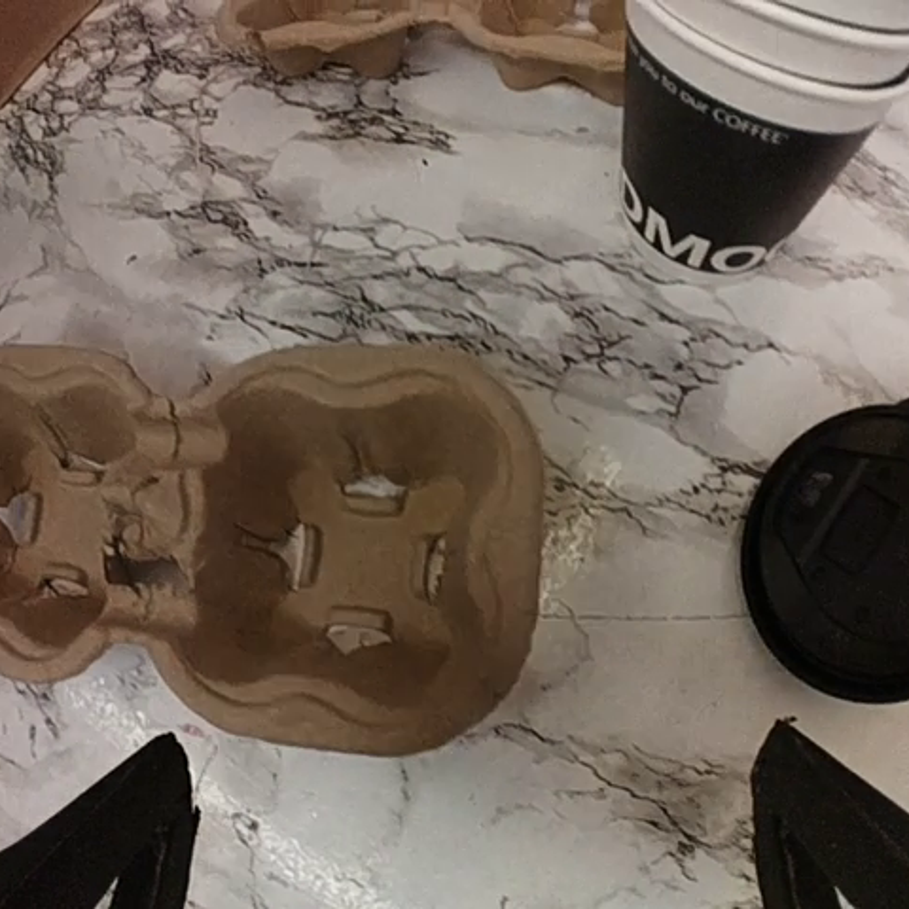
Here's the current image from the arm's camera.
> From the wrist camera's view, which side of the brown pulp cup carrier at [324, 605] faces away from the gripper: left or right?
Left
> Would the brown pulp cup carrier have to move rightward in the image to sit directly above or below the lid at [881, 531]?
Yes
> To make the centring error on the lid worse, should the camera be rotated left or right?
Left
